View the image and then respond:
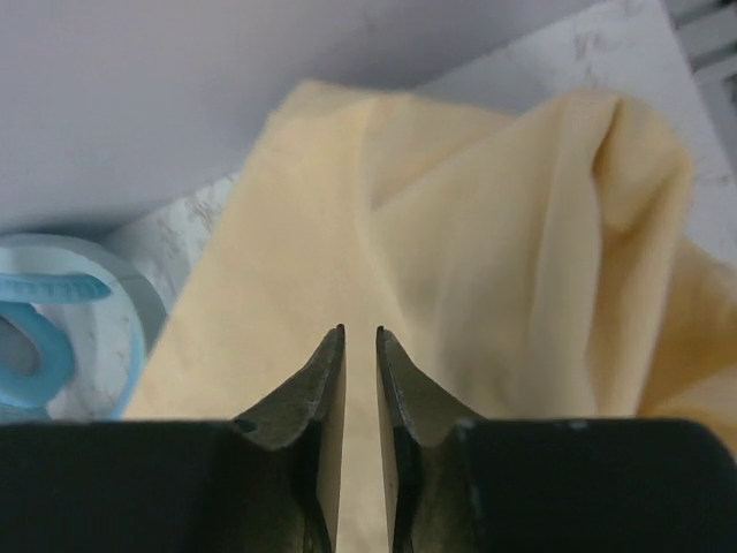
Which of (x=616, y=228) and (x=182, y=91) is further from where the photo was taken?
(x=182, y=91)

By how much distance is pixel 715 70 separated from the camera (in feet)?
0.866

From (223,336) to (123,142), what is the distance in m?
0.176

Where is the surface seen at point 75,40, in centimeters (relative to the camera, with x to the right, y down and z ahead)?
(-13.9, -11.3, 21.3)

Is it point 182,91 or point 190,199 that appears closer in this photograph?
point 182,91

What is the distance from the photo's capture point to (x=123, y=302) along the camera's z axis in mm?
349

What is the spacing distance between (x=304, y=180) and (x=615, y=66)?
20.7 centimetres

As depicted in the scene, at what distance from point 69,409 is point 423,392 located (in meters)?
0.470

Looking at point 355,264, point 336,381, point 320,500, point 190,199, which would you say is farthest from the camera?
point 190,199

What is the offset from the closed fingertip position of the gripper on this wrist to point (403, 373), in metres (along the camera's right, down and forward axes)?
(0.011, 0.002, -0.044)

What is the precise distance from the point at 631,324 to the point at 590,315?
0.46 inches

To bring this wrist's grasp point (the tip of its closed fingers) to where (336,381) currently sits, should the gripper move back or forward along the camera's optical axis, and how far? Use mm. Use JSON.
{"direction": "back", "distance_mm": 43}

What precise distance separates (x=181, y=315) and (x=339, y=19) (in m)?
0.179

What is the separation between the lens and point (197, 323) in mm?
225

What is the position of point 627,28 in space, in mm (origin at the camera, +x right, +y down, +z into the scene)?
(159, -152, 271)

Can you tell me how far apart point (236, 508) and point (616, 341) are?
0.393 feet

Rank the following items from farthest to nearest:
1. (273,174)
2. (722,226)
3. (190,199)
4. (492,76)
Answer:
(190,199) > (492,76) > (722,226) > (273,174)

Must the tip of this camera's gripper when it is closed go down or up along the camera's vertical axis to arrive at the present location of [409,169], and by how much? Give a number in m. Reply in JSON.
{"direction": "up", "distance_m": 0.064}

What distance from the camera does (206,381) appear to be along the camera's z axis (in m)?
0.217

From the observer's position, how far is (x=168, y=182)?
1.219 ft

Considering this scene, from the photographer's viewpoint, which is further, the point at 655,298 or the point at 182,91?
the point at 182,91

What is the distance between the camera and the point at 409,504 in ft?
0.198

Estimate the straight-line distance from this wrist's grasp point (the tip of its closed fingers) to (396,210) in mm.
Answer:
53

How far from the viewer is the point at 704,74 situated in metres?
0.265

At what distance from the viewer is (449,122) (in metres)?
0.184

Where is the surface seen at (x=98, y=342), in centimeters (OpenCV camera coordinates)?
(-25.7, 6.2, 42.8)

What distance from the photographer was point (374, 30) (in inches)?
10.15
